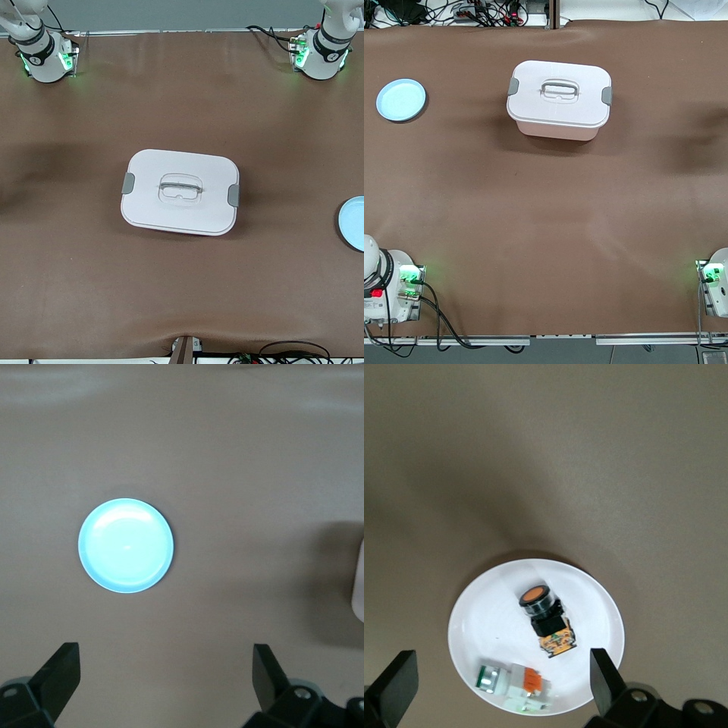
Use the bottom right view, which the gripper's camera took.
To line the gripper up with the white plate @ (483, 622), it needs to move 3 cm to the left.
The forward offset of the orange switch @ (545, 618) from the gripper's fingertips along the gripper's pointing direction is 12 cm.
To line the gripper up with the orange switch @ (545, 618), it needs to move 3 cm to the right.
